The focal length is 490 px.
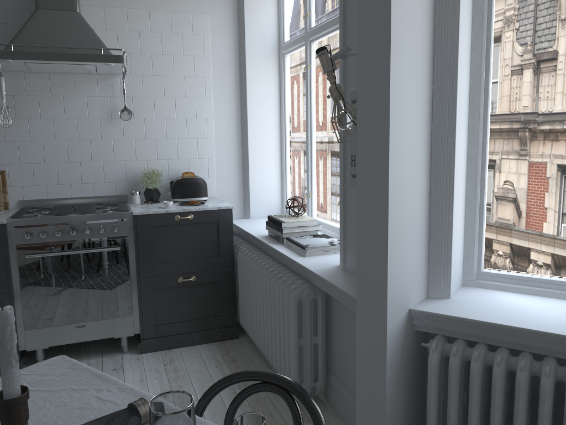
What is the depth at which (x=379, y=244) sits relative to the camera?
5.88ft

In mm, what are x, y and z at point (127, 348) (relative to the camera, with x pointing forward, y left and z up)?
(3562, 1127, -990)

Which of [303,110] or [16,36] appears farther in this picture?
[303,110]

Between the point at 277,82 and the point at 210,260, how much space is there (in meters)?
1.64

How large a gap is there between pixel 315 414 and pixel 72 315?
268 centimetres

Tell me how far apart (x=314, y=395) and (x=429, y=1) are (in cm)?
204

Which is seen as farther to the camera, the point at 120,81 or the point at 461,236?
the point at 120,81

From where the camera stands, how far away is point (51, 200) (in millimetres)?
3758

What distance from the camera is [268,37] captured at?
410 cm

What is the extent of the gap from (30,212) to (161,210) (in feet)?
3.01

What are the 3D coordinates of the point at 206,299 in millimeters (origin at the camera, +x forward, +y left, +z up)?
(3671, 569, -648)

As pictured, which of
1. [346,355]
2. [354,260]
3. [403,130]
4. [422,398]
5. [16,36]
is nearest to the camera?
[403,130]

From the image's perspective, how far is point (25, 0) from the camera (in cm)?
354

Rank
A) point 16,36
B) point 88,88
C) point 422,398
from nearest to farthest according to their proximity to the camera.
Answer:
point 422,398 < point 16,36 < point 88,88

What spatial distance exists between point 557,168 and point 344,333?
1.31 metres

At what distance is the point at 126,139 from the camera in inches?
154

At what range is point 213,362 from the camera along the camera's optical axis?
3.39 m

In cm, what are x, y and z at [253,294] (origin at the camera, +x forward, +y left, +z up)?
(334, 20, -56)

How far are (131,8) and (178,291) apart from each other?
7.24 feet

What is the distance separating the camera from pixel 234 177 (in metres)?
4.25

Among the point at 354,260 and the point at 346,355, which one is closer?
the point at 354,260

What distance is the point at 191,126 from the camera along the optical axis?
13.3 feet

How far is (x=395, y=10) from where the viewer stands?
167 centimetres
